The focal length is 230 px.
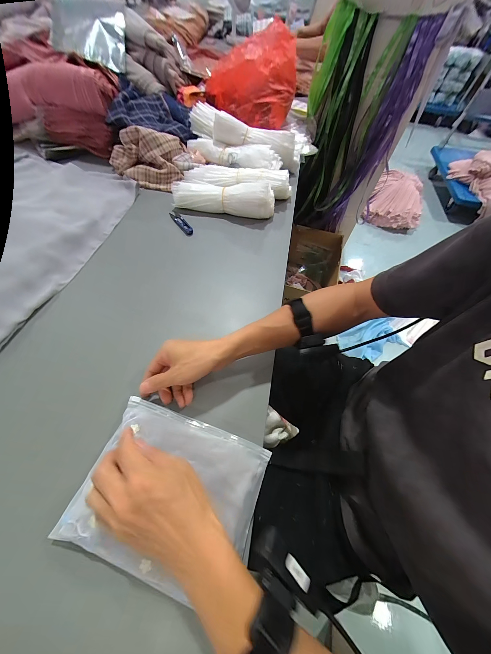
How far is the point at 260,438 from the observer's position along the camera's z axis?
0.34 meters

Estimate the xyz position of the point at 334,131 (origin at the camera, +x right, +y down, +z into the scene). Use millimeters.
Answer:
(383, -845, 985)

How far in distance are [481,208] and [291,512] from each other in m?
2.45

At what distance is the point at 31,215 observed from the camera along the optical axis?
0.49 m

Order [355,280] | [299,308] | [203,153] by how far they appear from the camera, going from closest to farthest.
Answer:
1. [299,308]
2. [203,153]
3. [355,280]

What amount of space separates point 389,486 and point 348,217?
1306mm

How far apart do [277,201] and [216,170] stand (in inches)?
7.22

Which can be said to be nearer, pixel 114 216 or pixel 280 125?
pixel 114 216

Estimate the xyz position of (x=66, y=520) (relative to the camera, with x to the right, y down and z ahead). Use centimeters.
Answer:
(-21.0, 22.8, 26.9)

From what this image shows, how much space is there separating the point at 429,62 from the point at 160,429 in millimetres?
1360

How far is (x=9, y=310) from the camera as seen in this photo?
0.40 meters

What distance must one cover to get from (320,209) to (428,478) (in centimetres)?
119.5

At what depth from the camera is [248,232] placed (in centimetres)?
58.4

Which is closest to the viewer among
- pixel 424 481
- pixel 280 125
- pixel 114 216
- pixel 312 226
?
pixel 424 481

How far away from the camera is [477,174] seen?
5.821ft

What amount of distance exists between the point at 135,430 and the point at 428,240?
2183 mm

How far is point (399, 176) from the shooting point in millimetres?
1774

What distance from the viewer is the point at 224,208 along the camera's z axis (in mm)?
584

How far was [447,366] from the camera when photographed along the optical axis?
242 millimetres

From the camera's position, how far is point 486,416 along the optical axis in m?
0.19

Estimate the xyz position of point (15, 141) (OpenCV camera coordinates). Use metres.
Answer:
(-0.719, -0.583, 0.716)

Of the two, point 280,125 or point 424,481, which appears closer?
point 424,481

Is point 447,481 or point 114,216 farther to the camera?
point 114,216
